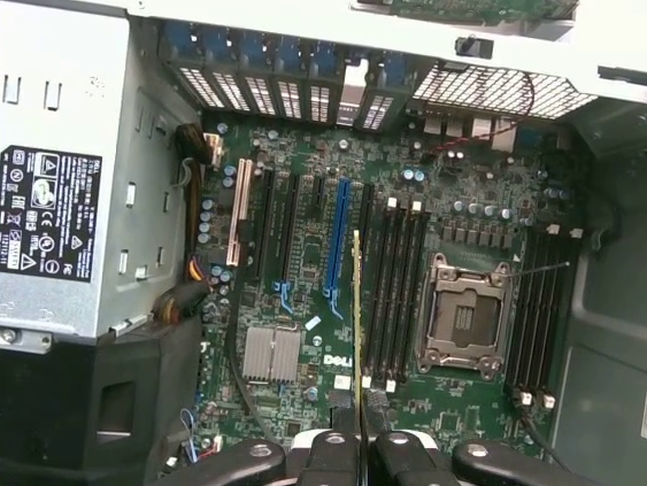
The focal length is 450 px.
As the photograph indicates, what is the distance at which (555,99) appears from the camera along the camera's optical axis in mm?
301

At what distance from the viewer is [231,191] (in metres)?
0.373

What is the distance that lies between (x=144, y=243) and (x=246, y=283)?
110 mm

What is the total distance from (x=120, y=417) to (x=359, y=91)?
0.779ft

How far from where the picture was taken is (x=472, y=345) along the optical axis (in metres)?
0.378

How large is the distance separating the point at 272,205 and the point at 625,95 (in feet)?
0.822

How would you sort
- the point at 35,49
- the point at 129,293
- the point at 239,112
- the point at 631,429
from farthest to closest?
the point at 239,112, the point at 631,429, the point at 129,293, the point at 35,49

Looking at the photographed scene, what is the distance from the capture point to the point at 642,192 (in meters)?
0.314

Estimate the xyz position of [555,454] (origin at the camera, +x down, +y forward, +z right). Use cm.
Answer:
(18.0, 37.0, 19.7)

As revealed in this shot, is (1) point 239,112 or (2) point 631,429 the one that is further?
(1) point 239,112

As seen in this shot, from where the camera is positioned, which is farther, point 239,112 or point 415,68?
point 239,112

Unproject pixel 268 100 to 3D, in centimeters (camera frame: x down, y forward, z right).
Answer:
(-10.2, 32.9, -3.9)

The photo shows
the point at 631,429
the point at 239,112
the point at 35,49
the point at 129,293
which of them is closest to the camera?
the point at 35,49

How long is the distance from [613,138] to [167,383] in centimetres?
33.4

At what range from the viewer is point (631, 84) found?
246 millimetres

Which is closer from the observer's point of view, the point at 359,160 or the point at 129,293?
the point at 129,293

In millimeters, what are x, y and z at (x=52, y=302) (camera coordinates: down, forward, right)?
(31, 232, -138)

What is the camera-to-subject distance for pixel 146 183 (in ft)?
0.913

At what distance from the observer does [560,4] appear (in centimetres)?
33.8

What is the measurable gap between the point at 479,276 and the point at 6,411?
0.334m

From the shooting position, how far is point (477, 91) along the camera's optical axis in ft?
1.008

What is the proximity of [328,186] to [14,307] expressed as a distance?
232mm

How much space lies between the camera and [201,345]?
1.235ft
